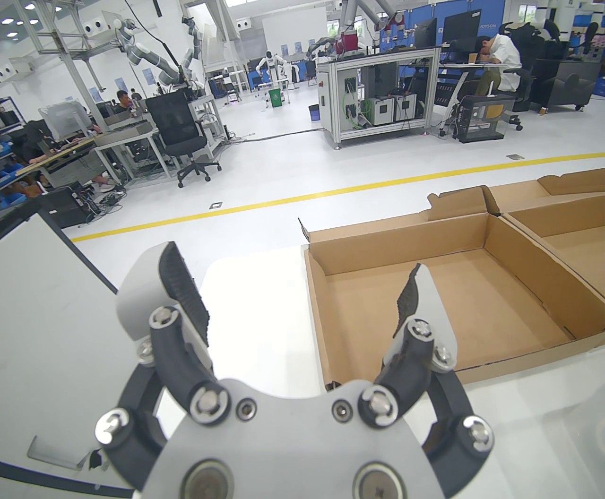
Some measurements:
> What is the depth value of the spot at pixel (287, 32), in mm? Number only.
4747
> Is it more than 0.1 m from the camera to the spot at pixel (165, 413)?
yes
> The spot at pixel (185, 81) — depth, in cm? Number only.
302.2
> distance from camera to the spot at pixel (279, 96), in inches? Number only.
209.1
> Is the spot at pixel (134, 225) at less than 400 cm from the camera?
yes
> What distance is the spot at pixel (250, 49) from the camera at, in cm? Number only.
526.4
